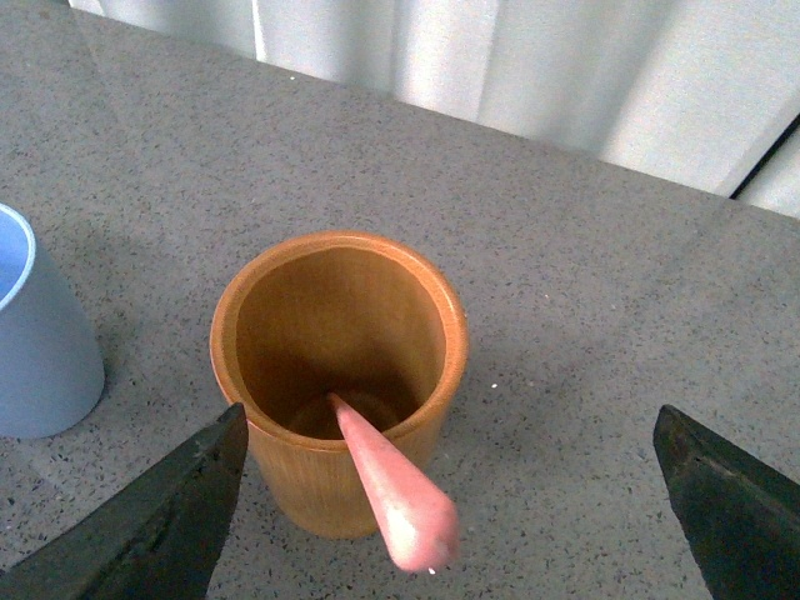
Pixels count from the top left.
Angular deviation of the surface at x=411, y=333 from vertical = 2 deg
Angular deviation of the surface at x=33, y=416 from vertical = 8 deg
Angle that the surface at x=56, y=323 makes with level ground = 84 deg
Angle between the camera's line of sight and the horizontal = 53 deg
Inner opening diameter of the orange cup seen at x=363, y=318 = 6.9 centimeters
